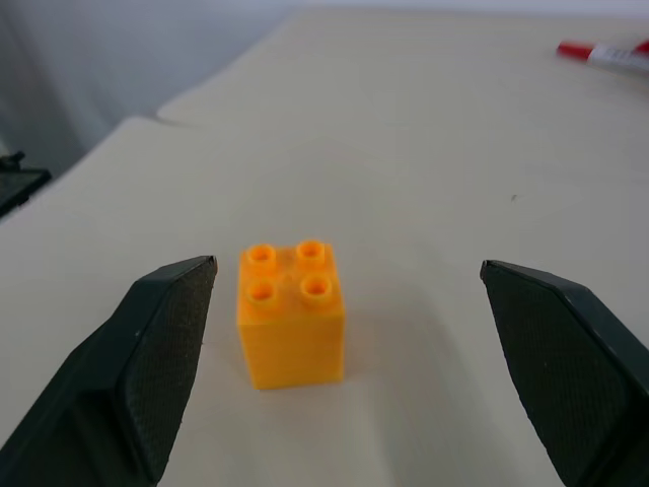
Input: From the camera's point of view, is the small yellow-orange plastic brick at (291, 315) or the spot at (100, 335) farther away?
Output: The small yellow-orange plastic brick at (291, 315).
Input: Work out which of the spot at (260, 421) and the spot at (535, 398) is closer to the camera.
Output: The spot at (535, 398).
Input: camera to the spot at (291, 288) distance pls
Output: 4.7 inches.
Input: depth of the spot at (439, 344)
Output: 5.3 inches.
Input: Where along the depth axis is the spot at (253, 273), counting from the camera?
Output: 4.8 inches.
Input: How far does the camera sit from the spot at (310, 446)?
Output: 4.5 inches.
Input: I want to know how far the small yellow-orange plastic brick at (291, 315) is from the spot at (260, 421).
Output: 1.4 inches.
